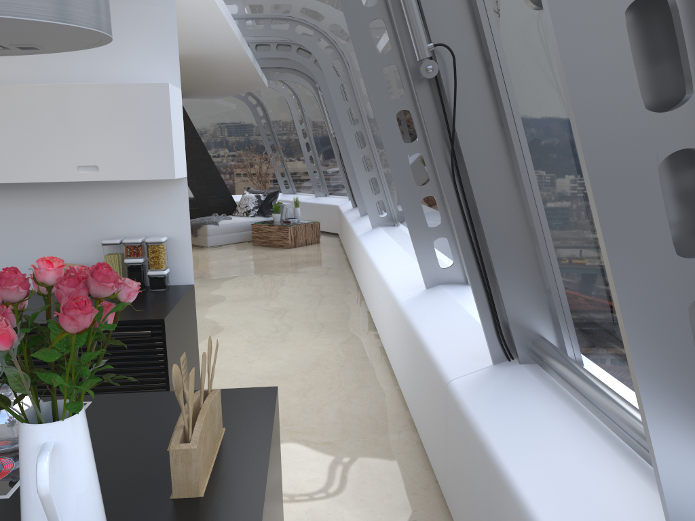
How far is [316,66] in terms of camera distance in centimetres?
868

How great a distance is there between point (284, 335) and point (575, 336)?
3481 millimetres

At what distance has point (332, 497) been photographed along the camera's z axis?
2.91 metres

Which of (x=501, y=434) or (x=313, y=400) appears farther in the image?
(x=313, y=400)

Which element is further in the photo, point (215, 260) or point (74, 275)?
point (215, 260)

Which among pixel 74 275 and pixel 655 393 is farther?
pixel 655 393

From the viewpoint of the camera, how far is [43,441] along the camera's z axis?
1142 mm

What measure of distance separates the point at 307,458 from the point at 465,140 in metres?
1.93

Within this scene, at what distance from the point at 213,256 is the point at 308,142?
4025 mm

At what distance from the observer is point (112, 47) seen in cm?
349

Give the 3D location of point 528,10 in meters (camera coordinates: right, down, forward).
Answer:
(0.57, -0.79, 1.90)

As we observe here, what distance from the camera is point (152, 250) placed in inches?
140

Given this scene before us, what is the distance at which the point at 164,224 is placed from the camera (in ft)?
12.1

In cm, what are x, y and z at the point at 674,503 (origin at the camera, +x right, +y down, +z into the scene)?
(70, 52, 129)

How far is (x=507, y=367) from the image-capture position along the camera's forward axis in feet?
8.51

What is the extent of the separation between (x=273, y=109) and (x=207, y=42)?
700 cm

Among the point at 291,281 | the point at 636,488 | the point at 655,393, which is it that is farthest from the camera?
the point at 291,281

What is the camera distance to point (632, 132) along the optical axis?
3.77 ft

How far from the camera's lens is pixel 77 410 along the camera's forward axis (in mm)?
1101

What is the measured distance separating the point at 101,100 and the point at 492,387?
8.10ft

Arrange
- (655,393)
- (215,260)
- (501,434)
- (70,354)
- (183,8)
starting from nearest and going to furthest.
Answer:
(70,354) < (655,393) < (501,434) < (183,8) < (215,260)

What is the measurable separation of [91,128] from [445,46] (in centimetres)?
200

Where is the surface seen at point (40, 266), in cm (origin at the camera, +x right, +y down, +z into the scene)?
(-58, 1, 115)
